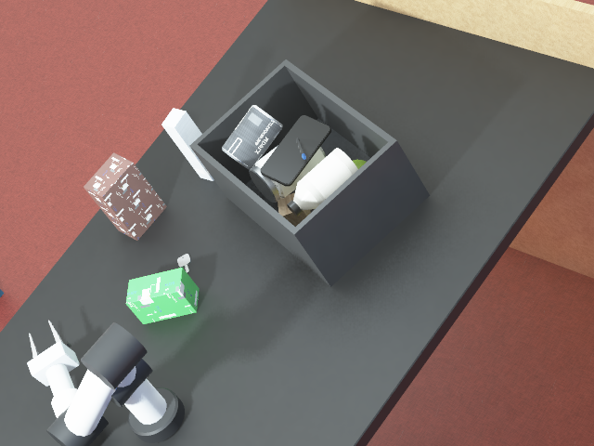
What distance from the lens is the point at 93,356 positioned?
3.293m

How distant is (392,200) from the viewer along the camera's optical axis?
3580mm

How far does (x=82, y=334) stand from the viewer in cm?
380.2

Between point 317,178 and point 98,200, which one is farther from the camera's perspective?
point 98,200

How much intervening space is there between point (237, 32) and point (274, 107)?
181.1 centimetres

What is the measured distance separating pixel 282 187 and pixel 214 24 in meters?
2.048

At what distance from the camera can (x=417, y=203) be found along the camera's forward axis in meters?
3.623

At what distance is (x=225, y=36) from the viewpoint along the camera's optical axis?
5.593 metres

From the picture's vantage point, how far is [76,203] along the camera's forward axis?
5.422m

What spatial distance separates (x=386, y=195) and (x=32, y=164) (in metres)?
2.255

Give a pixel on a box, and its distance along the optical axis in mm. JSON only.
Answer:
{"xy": [125, 196], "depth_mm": 3834}

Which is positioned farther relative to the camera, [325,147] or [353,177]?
[325,147]

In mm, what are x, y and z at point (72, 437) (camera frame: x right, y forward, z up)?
(-417, 3535, -398)

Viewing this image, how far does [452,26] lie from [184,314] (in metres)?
0.809

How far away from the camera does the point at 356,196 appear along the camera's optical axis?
352.3 cm

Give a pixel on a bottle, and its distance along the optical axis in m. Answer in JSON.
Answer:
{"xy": [322, 181], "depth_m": 3.576}

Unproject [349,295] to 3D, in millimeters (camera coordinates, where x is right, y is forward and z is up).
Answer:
(98, 3565, -137)

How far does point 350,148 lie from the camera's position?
149.45 inches

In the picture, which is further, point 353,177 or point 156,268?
point 156,268
